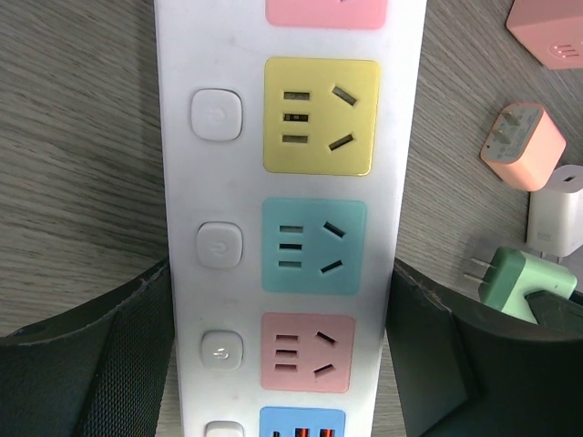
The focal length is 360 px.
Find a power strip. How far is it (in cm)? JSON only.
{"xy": [286, 104], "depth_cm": 10.5}
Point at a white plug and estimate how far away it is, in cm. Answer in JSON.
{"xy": [556, 211], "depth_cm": 26.7}
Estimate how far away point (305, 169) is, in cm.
11.0
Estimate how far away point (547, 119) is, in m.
0.215
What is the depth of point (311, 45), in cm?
10.1
